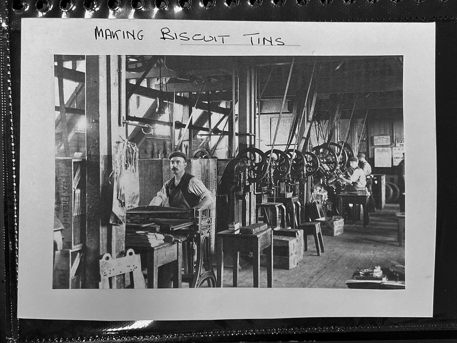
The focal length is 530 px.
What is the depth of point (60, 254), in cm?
37.6
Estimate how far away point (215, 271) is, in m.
0.379
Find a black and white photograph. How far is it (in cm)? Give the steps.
Pixel: (225, 169)
Opposite edges: (21, 173), (433, 169)
Span in pixels = √((433 - 21)² + (173 - 169)²) = 412 px
Physical span ≈ 29.5 cm
Depth = focal length × physical span / span in pixels = 530 × 29.5 / 412 = 37.9 cm
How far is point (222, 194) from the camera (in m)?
0.383
